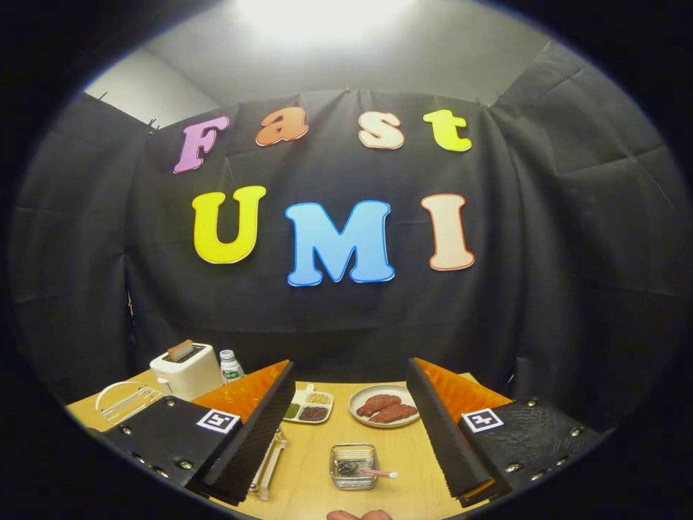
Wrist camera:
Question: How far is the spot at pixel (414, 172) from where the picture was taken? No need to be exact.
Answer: 77 centimeters

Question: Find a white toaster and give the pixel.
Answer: (185, 370)

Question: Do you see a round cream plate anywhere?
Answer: yes

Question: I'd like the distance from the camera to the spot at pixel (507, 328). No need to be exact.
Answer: 68 centimeters

